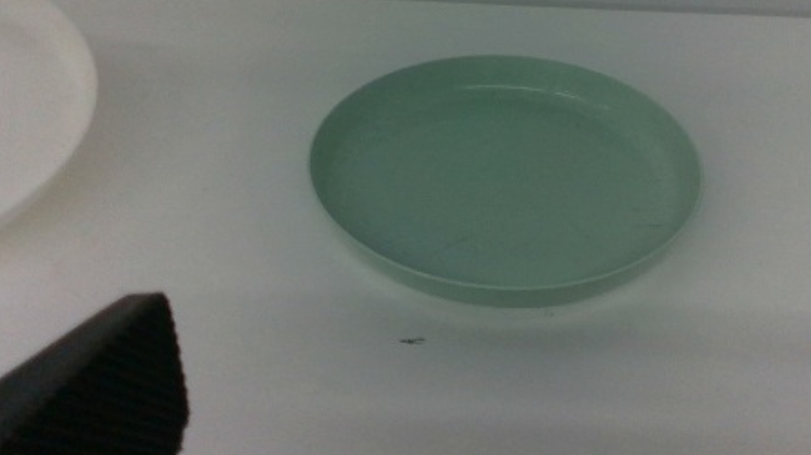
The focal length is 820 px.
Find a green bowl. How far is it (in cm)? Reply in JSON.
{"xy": [505, 173], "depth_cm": 41.7}
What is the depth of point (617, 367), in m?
0.322
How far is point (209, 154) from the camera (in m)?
0.418
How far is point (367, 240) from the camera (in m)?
0.371
